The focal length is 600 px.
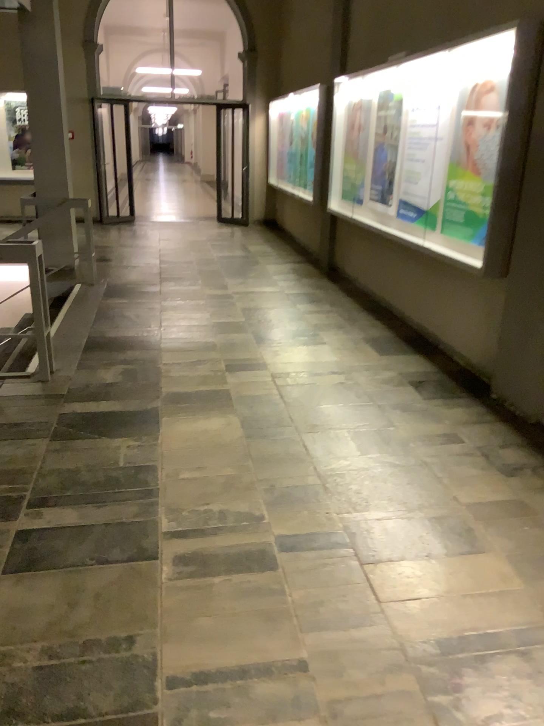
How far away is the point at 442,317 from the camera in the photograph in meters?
4.71

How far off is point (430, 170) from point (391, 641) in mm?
3754

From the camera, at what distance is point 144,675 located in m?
1.78

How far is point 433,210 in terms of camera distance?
4621mm

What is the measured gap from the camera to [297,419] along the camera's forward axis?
11.5 ft

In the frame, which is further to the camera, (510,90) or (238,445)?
(510,90)

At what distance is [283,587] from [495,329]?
2.46 meters

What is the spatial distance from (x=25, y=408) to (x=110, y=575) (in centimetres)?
162

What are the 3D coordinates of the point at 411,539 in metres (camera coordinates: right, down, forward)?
(0.58, 0.76, 2.47)

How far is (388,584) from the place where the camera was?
7.27 feet

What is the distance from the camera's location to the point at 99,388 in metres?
3.83

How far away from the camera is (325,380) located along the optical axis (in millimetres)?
4051

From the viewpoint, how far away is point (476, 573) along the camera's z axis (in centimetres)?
229

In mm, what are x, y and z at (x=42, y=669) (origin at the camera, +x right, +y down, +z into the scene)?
(-691, 949, 1812)

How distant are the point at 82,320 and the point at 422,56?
11.2 ft

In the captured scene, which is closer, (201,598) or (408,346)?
(201,598)

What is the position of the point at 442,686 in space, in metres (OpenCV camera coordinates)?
(0.51, 0.98, 1.78)

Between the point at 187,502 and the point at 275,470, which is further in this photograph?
the point at 275,470

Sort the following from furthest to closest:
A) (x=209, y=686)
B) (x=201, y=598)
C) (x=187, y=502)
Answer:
1. (x=187, y=502)
2. (x=201, y=598)
3. (x=209, y=686)

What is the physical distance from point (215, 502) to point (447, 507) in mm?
1044

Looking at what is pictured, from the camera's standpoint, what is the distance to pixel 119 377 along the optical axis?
13.1ft

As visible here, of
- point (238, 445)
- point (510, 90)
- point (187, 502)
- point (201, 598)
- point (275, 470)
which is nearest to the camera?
point (201, 598)

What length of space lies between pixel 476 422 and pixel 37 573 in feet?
8.22
